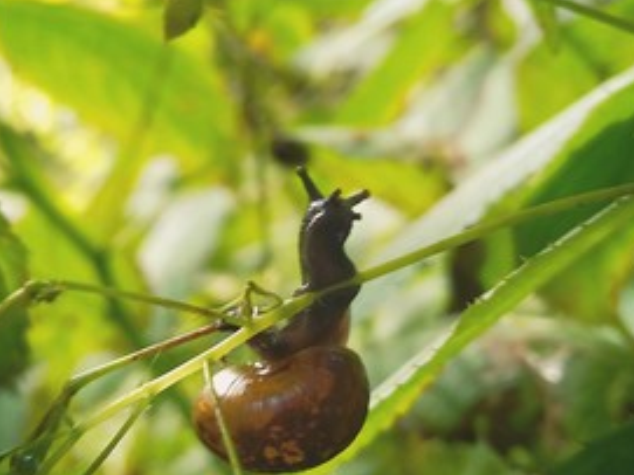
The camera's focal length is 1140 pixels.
- Camera distance of the snail shell? [inches] Answer in a sentence.
- It's 4.3 in away.
